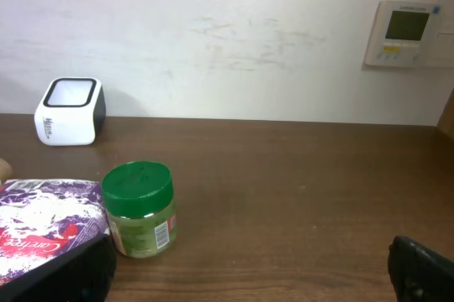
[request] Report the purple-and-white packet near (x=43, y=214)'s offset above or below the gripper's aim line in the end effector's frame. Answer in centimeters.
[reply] Down 8.6cm
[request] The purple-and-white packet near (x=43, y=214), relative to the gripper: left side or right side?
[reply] Left
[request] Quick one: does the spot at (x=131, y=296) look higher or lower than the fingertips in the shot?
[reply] Lower
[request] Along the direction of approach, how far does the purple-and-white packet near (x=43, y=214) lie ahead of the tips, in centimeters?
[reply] About 12.8cm
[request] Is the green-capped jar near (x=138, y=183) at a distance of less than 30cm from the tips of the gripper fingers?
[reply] Yes
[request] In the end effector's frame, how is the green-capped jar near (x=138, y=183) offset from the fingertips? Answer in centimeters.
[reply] Left 10.9cm, then down 6.9cm, then forward 15.5cm
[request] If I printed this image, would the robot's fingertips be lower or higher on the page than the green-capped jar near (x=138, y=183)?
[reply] Lower
